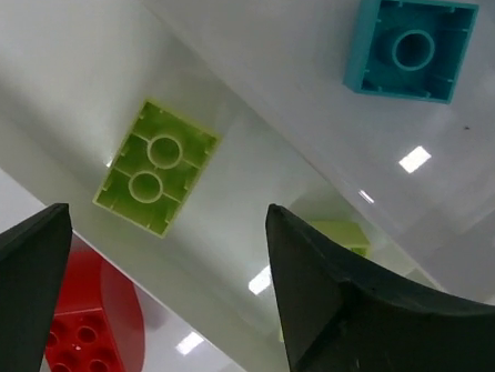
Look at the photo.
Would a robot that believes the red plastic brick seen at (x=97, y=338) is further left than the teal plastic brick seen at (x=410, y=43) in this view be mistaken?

No.

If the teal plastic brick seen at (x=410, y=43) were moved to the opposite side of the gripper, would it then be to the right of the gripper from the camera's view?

No.

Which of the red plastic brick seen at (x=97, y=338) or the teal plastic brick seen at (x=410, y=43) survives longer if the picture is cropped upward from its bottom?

The teal plastic brick.

